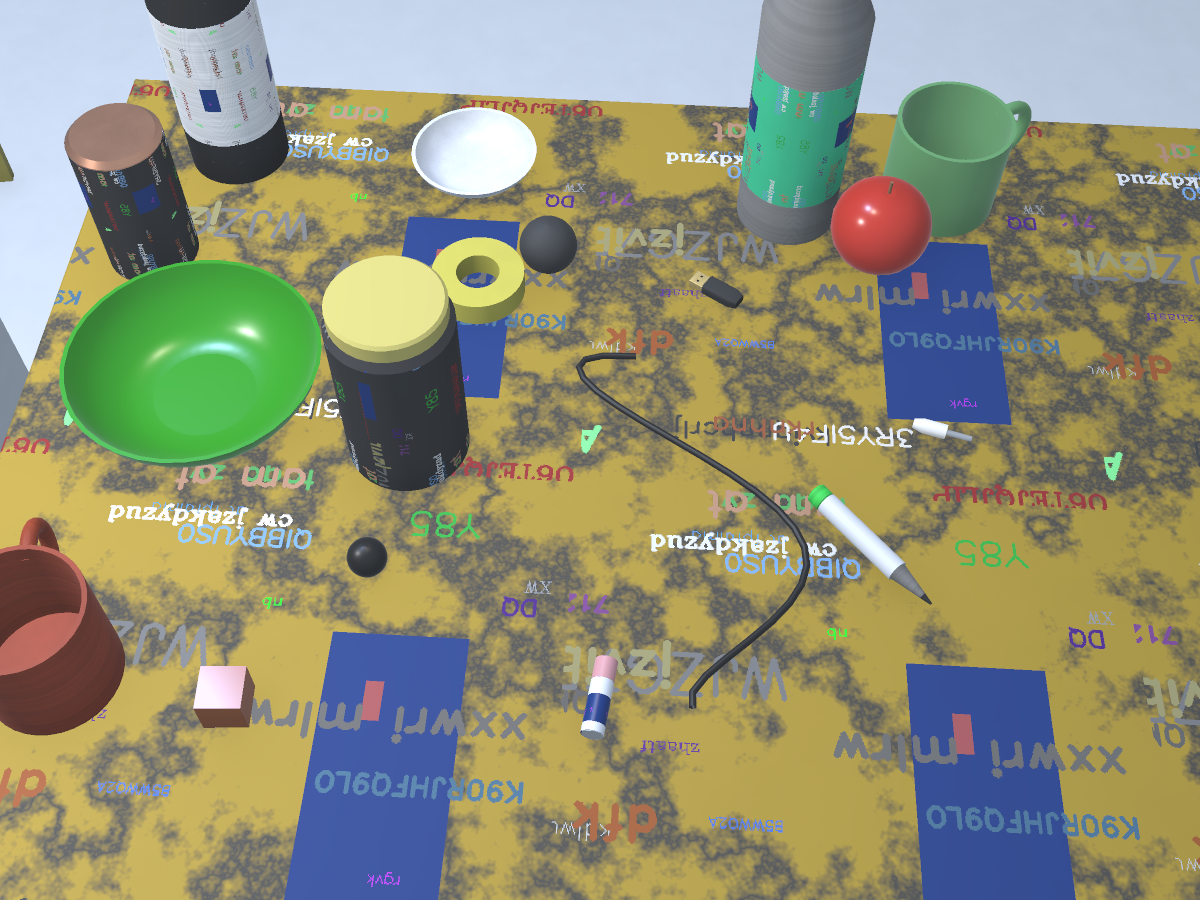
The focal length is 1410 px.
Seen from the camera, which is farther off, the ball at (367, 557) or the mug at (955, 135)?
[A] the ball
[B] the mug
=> [B] the mug
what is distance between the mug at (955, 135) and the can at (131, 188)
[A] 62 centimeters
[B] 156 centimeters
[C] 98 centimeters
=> [A] 62 centimeters
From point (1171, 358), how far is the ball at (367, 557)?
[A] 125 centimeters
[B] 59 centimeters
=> [B] 59 centimeters
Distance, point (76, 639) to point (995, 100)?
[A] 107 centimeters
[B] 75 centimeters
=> [B] 75 centimeters
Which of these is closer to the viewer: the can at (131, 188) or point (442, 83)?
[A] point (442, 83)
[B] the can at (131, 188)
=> [B] the can at (131, 188)
